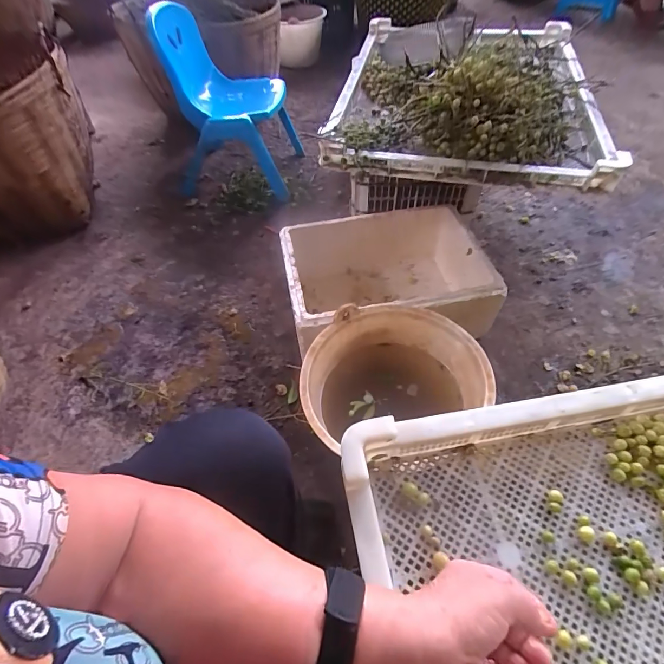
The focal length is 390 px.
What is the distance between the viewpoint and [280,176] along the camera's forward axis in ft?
4.81

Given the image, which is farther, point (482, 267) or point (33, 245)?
point (33, 245)

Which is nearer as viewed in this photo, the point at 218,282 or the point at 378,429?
the point at 378,429

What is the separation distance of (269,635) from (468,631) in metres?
0.12

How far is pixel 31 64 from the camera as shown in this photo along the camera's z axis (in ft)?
4.53

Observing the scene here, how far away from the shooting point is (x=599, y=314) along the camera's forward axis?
3.209 ft

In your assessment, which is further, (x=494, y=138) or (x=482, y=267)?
(x=482, y=267)

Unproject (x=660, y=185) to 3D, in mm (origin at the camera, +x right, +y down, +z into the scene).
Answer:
(1073, -479, 1280)

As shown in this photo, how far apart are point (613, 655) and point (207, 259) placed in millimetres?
1194

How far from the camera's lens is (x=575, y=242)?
1.15 meters

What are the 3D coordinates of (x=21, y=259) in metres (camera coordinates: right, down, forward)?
(-0.984, -0.231, 1.229)

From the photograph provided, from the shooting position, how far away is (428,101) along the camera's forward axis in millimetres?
822

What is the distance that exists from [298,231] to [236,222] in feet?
1.39

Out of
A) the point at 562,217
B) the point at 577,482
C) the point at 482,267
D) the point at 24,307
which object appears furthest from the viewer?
the point at 562,217

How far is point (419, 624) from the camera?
24.5cm

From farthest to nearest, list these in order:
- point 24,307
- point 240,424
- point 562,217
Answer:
point 562,217 → point 24,307 → point 240,424

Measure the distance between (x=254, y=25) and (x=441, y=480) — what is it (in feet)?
6.08

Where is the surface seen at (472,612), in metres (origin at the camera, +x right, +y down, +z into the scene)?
(0.091, 0.182, 0.254)

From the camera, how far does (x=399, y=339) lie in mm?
778

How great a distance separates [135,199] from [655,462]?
166.6 cm

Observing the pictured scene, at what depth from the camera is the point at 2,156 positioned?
1002mm

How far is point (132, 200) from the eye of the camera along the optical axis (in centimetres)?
147.6

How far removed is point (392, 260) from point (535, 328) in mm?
396
